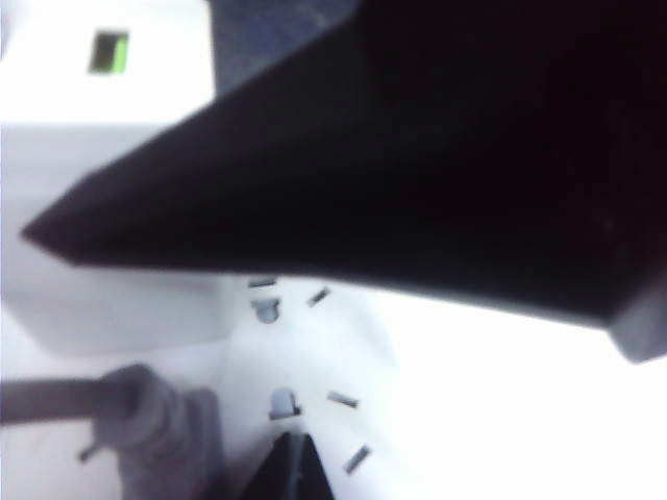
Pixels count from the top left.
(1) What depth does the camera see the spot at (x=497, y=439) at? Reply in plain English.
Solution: Measured from the camera, the spot at (x=497, y=439) is 10.9 centimetres away.
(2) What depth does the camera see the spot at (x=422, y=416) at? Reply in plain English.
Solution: Measured from the camera, the spot at (x=422, y=416) is 10.9 centimetres away.
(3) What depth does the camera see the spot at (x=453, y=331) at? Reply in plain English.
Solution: Measured from the camera, the spot at (x=453, y=331) is 12.2 centimetres away.
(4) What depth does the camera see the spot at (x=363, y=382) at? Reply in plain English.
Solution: Measured from the camera, the spot at (x=363, y=382) is 11.1 centimetres away.
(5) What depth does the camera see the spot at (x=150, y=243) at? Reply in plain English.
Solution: Measured from the camera, the spot at (x=150, y=243) is 6.5 centimetres away.
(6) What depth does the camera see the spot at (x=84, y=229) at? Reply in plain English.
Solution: Measured from the camera, the spot at (x=84, y=229) is 6.5 centimetres away.
